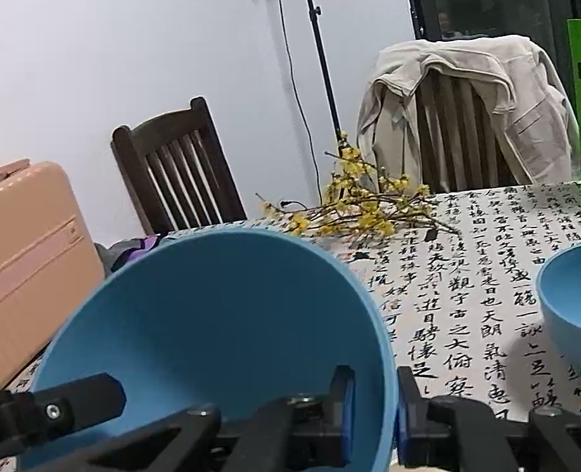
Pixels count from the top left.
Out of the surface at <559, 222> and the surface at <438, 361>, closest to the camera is the surface at <438, 361>.
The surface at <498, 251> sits 54.2 cm from the camera.
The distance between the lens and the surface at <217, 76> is 151.0 cm.
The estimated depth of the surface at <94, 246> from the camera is 72.1 cm.
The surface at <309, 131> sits 194.7 cm from the camera.
